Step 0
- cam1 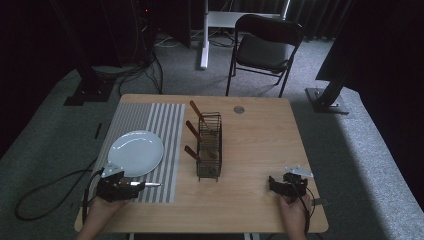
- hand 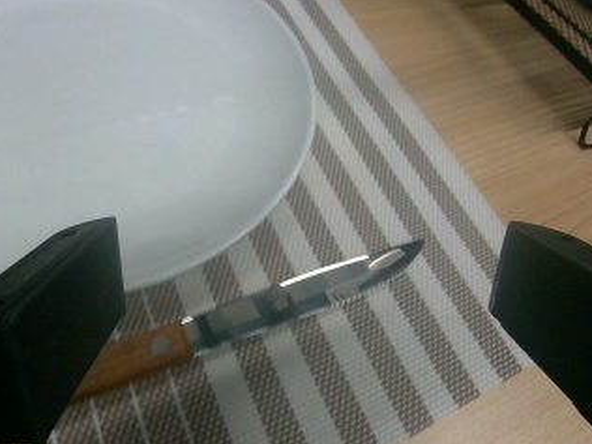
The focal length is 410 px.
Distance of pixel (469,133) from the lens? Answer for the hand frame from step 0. 223 millimeters
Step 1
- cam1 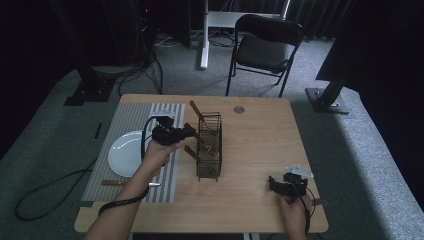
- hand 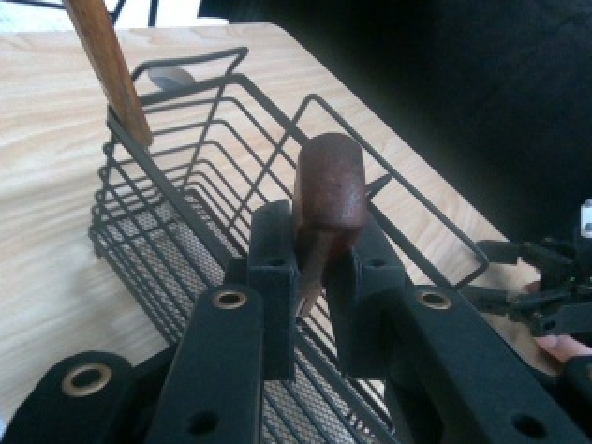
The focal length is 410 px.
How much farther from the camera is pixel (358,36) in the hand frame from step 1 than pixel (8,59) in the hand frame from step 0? 1163 millimeters
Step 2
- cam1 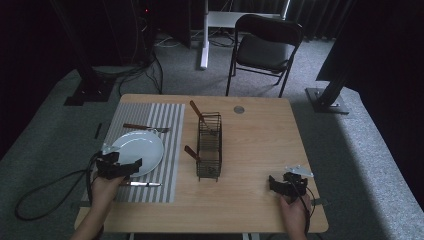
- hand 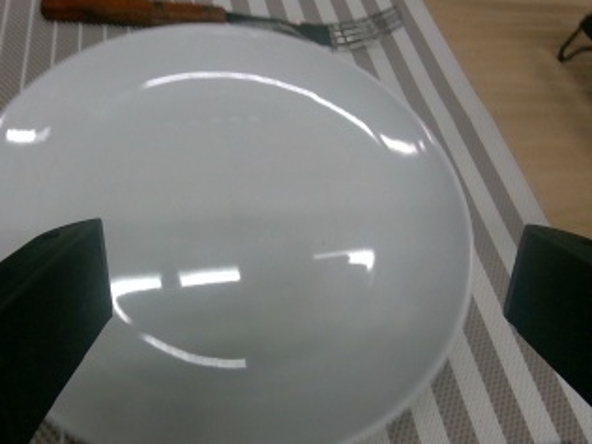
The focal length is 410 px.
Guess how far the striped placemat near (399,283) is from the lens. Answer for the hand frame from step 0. 171 millimeters
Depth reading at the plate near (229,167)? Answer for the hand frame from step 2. 191 millimeters
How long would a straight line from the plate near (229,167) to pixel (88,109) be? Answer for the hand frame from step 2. 71 millimeters
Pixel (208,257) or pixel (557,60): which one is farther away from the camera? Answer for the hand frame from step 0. Pixel (557,60)
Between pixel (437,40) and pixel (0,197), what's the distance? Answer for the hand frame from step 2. 267 millimeters
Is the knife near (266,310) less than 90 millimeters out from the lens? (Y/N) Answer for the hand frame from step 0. N
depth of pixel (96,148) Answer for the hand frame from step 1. 304 millimeters
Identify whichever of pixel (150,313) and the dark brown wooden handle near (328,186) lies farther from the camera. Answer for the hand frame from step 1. Pixel (150,313)
